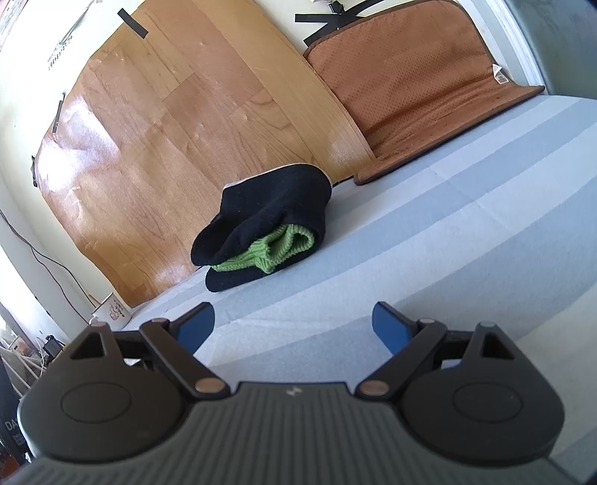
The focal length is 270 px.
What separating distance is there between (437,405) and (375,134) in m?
0.471

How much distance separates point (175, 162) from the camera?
1.740 ft

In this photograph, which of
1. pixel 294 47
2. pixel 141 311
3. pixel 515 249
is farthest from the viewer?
pixel 141 311

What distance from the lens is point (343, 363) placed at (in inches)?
5.81

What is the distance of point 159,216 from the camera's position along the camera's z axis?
0.591 m

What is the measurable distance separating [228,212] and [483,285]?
1.095ft

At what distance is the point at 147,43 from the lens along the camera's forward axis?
41.5cm

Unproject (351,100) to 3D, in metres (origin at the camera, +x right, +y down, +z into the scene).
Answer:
(0.105, -0.238, 0.432)

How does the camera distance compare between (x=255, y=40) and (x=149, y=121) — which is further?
(x=149, y=121)

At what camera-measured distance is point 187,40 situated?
16.31 inches

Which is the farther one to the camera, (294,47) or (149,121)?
(149,121)

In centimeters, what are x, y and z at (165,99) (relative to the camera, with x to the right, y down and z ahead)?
(-25.4, -28.2, 47.0)

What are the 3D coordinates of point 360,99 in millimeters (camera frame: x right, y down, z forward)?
(121, -240, 428)

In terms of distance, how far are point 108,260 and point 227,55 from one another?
2.029 feet

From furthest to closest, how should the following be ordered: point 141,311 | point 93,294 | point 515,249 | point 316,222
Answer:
1. point 93,294
2. point 141,311
3. point 316,222
4. point 515,249

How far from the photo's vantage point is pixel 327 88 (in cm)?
43.0

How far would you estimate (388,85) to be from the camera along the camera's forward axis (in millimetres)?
407

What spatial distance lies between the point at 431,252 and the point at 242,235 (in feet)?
0.652

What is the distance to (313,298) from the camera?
0.733 ft

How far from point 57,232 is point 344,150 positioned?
85.8 centimetres

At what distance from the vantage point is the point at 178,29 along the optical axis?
40.4 centimetres

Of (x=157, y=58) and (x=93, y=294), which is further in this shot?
(x=93, y=294)

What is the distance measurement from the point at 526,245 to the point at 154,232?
678 mm
